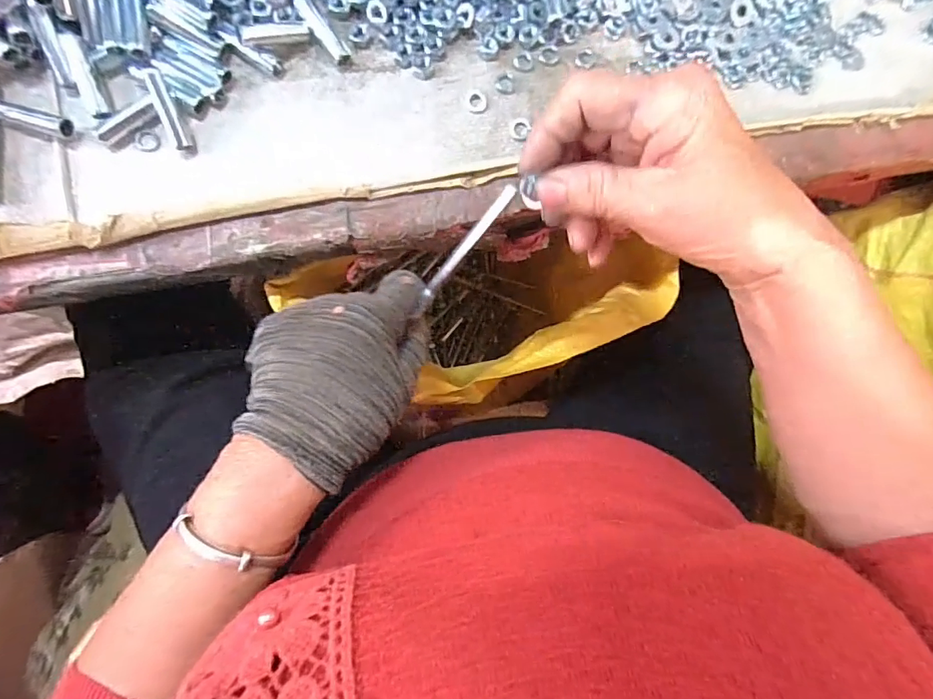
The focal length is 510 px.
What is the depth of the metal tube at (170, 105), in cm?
30.1
